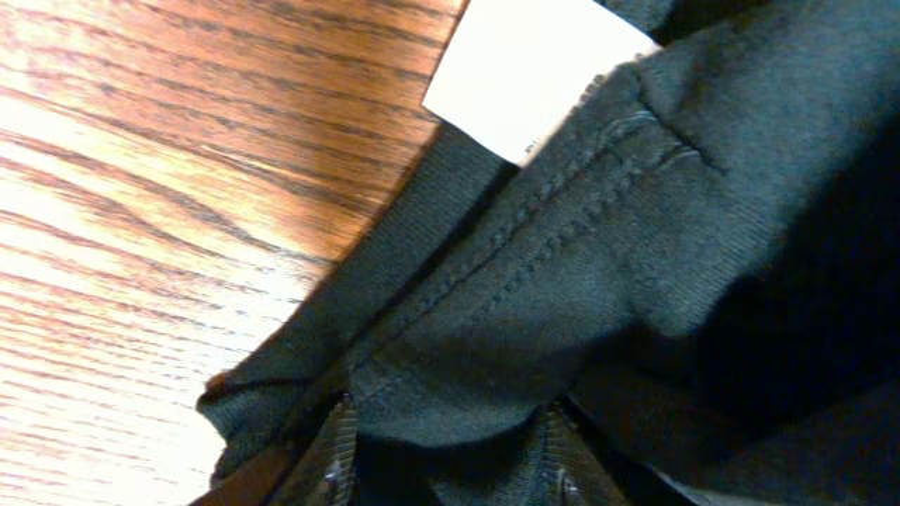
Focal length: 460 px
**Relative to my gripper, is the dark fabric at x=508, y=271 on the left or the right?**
Right

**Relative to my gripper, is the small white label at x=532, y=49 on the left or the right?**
Right

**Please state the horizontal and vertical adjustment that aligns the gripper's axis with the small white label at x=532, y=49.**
Right 0.6 inches, up 2.7 inches

